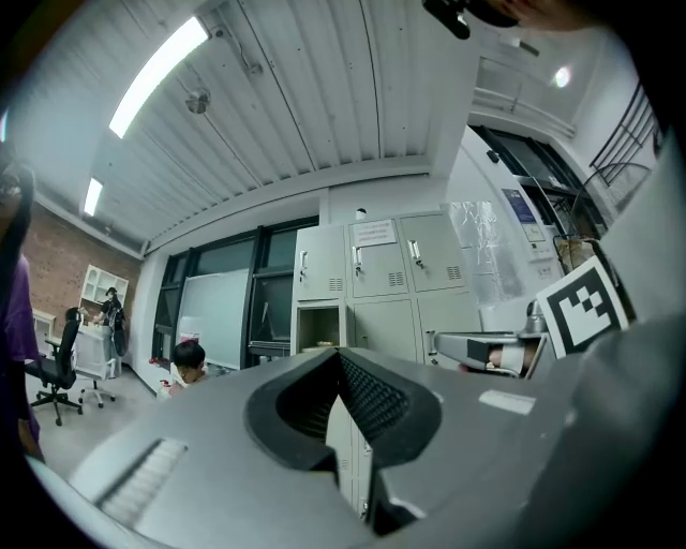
- Compared with the spot at pixel (354, 328), is the spot at pixel (252, 204) farther from the camera?
A: No B: Yes
- B
- Compared with the spot at pixel (447, 308), is the spot at pixel (272, 254) farther from the camera?
A: Yes B: No
- A
- Compared with the spot at pixel (448, 250), is the spot at pixel (413, 355) farther from the camera?
A: No B: Yes
- A
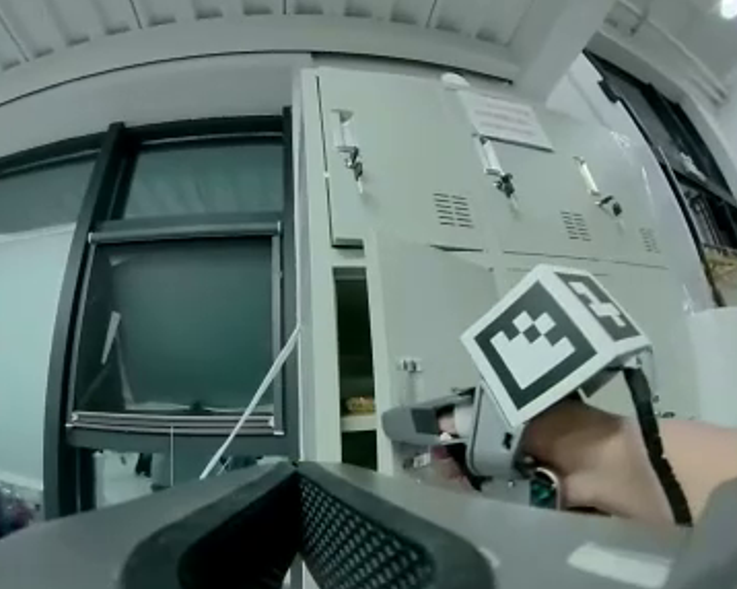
- Compared with the spot at pixel (394, 559), is the spot at pixel (178, 281) farther from the camera?
A: No B: Yes
- B
- Compared with the spot at pixel (540, 258), is the spot at pixel (52, 330) farther from the camera?
A: No B: Yes
- B
- Compared with the spot at pixel (573, 285), is the spot at pixel (42, 163) farther from the camera?
A: No B: Yes
- B
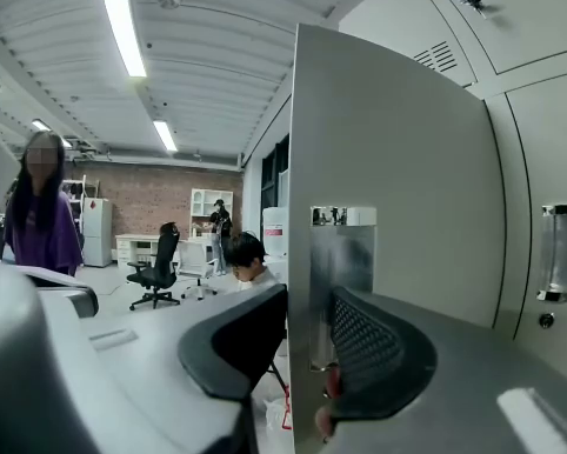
- Compared with the spot at pixel (189, 201), is the spot at pixel (235, 311) farther from the camera?
A: No B: Yes
- A
- Compared with the spot at pixel (181, 251), is the spot at pixel (286, 73) farther from the camera?
A: No B: Yes
- A
- Compared with the spot at pixel (155, 145), is the spot at pixel (202, 260) farther from the camera?
A: Yes B: No
- B
